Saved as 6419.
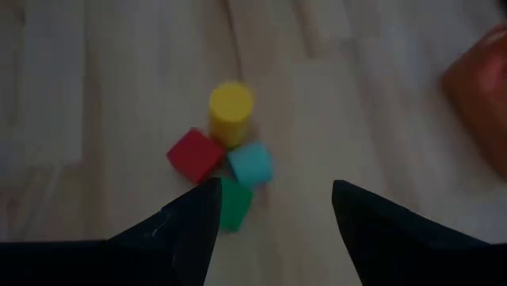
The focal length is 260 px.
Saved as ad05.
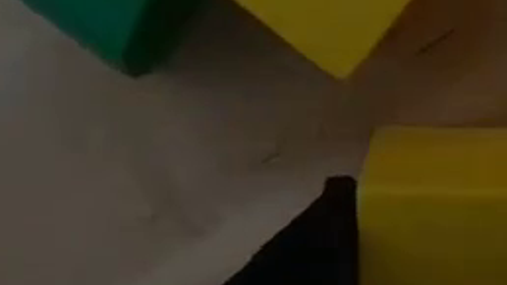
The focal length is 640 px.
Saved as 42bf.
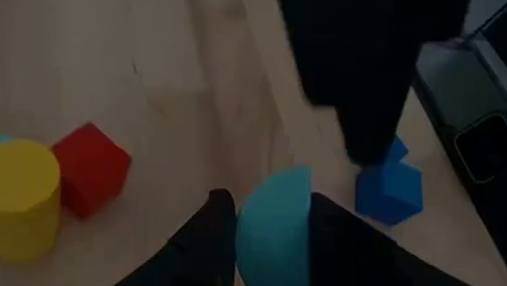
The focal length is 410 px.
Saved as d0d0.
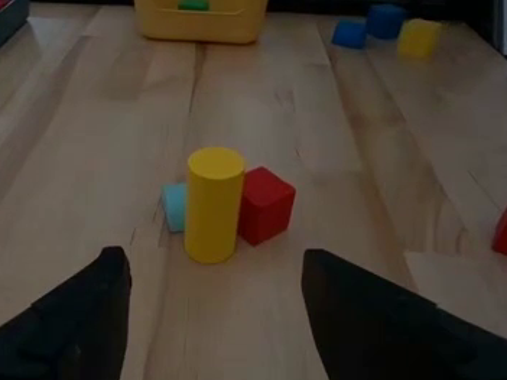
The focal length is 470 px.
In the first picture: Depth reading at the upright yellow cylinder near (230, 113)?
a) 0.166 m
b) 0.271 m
a)

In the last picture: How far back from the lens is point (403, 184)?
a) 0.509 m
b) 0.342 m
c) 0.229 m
b)

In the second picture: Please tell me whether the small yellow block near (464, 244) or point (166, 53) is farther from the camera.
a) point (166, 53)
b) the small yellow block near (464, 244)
a)

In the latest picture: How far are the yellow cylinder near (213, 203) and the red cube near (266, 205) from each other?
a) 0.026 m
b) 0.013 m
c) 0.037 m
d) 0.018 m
c)

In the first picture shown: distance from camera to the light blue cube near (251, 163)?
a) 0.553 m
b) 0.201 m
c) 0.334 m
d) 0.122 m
b)

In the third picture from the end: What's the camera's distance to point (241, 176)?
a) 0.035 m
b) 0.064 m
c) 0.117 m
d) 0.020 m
c)

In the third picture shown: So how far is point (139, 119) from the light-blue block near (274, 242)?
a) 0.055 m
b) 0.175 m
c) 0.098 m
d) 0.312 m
b)

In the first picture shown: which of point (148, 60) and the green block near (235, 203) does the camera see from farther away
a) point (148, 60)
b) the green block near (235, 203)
a)

